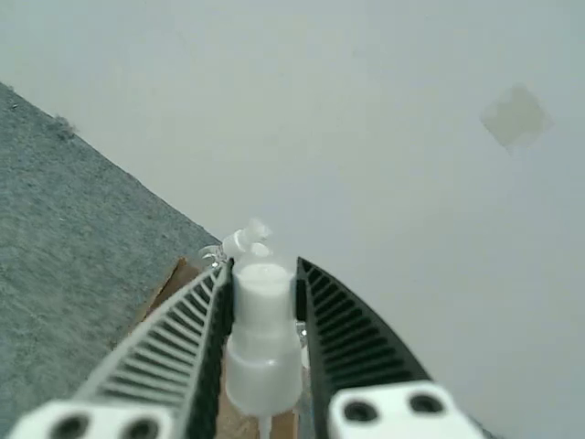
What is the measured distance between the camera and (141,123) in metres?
0.579

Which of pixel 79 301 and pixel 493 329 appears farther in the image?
pixel 493 329

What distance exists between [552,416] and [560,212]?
1.185 feet

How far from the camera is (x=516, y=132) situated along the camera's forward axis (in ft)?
1.648

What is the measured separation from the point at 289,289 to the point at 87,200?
1.477ft

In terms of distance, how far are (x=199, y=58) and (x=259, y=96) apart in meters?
0.090

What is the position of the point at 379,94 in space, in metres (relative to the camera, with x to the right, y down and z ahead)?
(0.108, -0.162, 0.512)

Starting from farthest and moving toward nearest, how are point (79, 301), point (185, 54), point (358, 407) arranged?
point (185, 54) > point (79, 301) > point (358, 407)

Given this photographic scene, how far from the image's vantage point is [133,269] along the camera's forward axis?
471 millimetres

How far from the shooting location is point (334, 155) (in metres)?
0.549

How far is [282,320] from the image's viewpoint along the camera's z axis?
13.1 centimetres

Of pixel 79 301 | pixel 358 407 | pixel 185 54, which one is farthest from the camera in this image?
pixel 185 54

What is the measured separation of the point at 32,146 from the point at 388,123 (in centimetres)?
44.0

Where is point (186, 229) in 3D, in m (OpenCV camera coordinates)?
(-0.155, 0.005, 0.605)

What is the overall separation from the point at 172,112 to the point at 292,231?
23.6cm

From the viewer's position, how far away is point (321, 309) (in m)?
0.110

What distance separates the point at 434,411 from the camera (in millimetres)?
75

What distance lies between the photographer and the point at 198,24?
52.0cm

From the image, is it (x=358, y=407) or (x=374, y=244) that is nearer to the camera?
(x=358, y=407)

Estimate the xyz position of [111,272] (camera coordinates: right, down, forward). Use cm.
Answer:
(-19.6, 5.0, 44.5)

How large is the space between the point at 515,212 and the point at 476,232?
5.3 cm

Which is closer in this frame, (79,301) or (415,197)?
(79,301)

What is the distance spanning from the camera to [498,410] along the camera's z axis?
675 mm
